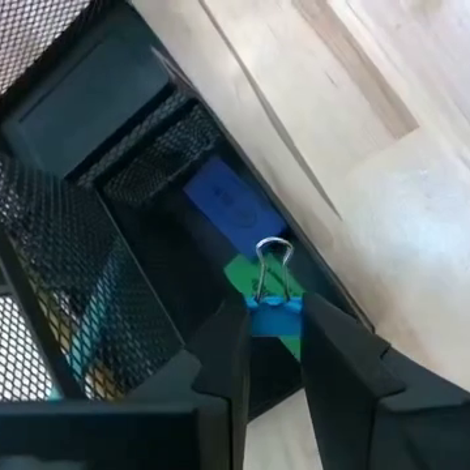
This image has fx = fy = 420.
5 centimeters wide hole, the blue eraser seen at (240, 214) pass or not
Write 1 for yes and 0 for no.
1
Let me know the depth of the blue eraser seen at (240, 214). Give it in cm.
Approx. 17.2 centimeters
